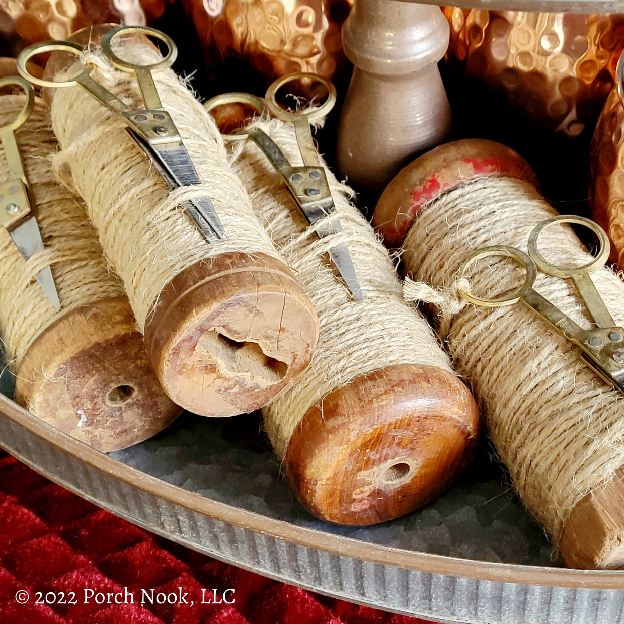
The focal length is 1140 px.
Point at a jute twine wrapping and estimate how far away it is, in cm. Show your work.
Position in the image: (327, 294)
Edges: (273, 120), (363, 374)
Apparent size = sqrt((363 - 273)^2 + (374 - 120)^2) = 269 px
Physical size ≈ 10.0 cm
Depth = focal length * physical size / apparent size = 1140 * 10.0 / 269 = 42.4 cm
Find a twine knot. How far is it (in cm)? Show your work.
Position in the image: (437, 295)
Edges: (403, 289), (467, 302)
Apparent size = sqrt((467 - 403)^2 + (302 - 289)^2) = 65 px
Physical size ≈ 2.5 cm
Depth = focal length * physical size / apparent size = 1140 * 2.5 / 65 = 43.8 cm
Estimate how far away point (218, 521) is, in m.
0.39
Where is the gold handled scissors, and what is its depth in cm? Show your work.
Position in the image: (299, 176)
Edges: (267, 90), (361, 298)
Apparent size = sqrt((361 - 267)^2 + (298 - 90)^2) = 228 px
Physical size ≈ 8.9 cm
Depth = focal length * physical size / apparent size = 1140 * 8.9 / 228 = 44.5 cm
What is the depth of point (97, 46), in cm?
45.7
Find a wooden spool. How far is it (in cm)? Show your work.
Position in the image: (373, 425)
Edges: (239, 103), (407, 512)
Apparent size = sqrt((407 - 239)^2 + (512 - 103)^2) = 442 px
Physical size ≈ 15.5 cm
Depth = focal length * physical size / apparent size = 1140 * 15.5 / 442 = 40.0 cm
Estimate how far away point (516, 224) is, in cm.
44.2
